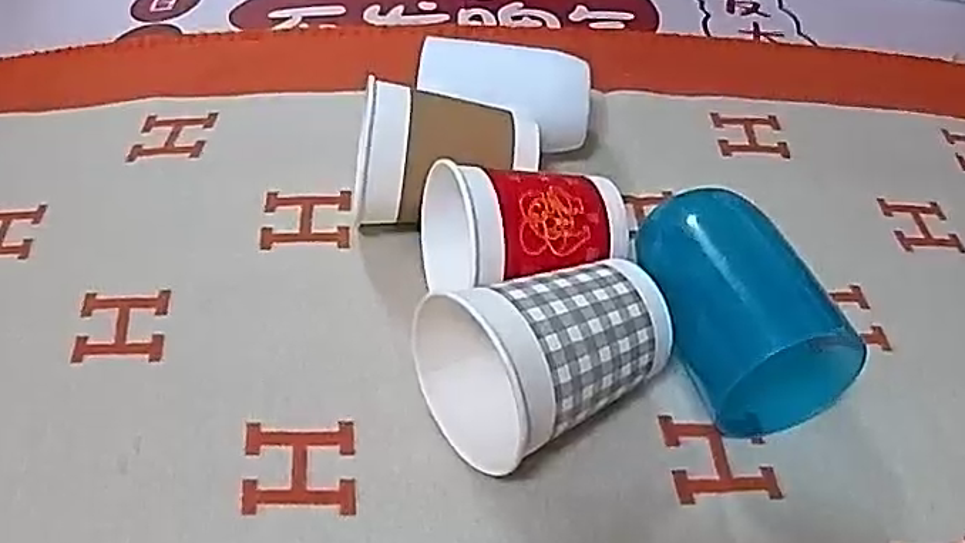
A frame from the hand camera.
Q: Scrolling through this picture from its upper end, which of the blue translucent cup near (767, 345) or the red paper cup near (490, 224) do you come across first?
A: The red paper cup.
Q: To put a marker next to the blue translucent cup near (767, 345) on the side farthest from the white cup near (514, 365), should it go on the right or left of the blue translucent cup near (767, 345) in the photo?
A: Right.
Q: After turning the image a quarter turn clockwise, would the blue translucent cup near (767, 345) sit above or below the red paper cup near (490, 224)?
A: Below.
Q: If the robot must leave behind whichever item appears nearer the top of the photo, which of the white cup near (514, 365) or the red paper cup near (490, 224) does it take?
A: The white cup.
